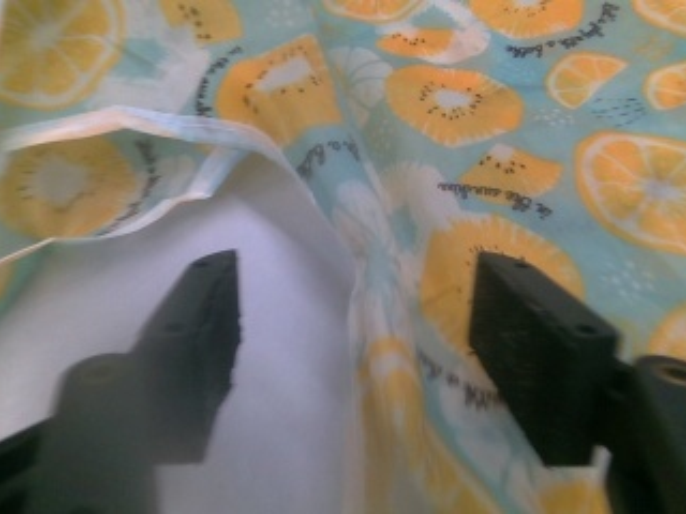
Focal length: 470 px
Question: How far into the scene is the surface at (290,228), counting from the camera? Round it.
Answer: 15cm

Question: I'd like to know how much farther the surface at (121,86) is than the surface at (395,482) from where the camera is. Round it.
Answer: 6cm

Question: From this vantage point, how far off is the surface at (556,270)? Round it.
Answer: 11cm

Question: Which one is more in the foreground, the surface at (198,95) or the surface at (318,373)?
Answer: The surface at (318,373)

